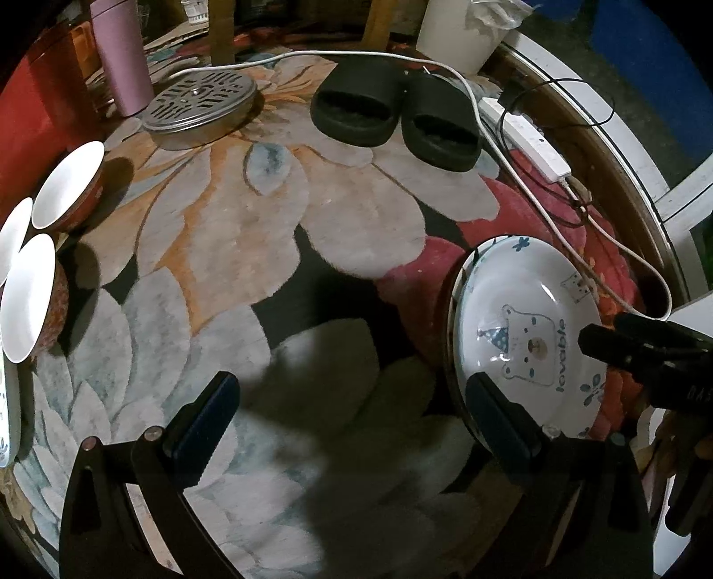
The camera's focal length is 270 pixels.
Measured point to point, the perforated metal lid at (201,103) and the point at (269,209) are 15.8 cm apart.
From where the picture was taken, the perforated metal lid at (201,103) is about 19.8 cm away.
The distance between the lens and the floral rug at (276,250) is 20.0 cm.
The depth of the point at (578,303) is 19.9 cm.
